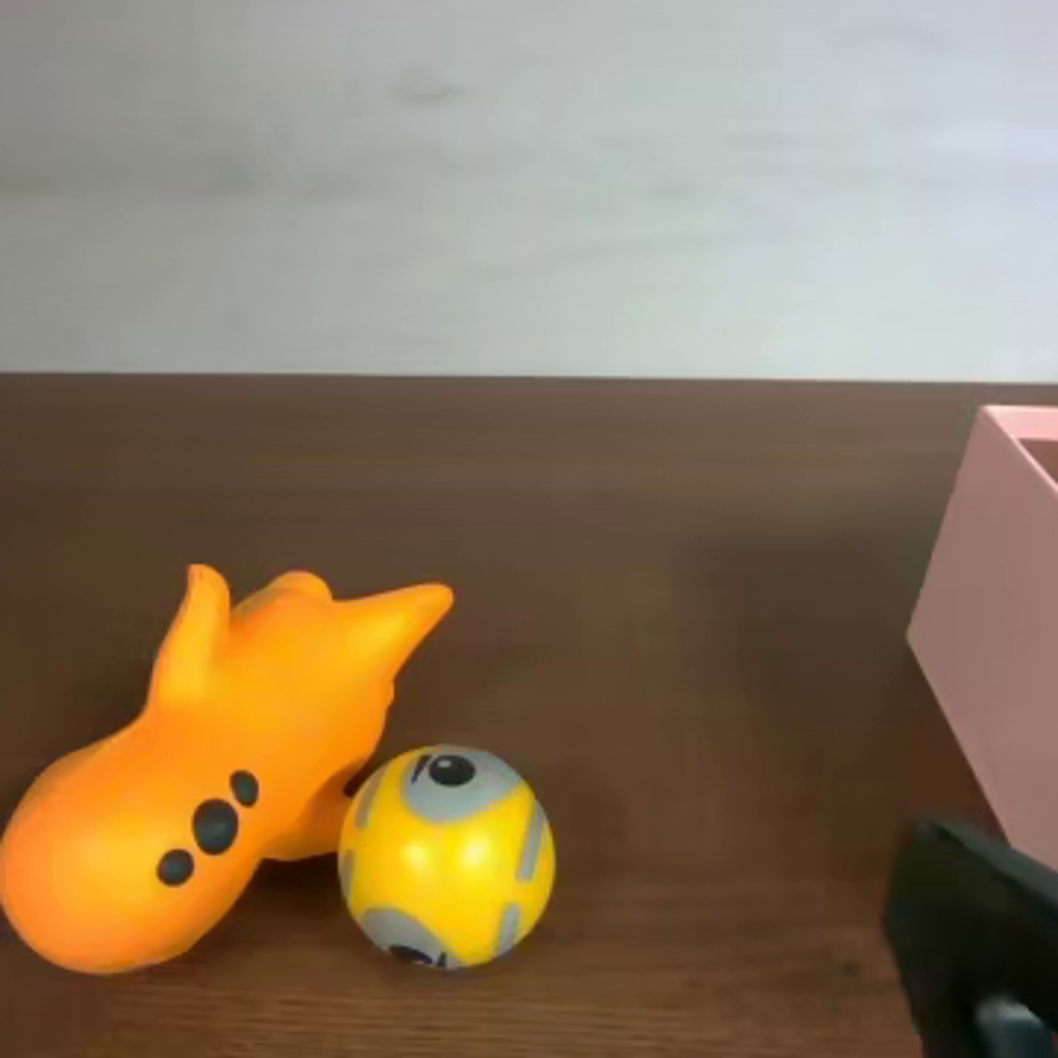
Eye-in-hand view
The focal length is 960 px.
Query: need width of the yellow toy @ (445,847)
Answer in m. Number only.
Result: 0.057
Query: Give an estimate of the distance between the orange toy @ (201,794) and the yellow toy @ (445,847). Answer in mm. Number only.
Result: 64
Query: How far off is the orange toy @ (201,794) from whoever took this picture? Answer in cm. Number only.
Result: 24.4
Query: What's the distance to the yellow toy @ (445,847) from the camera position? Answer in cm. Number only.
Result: 23.9
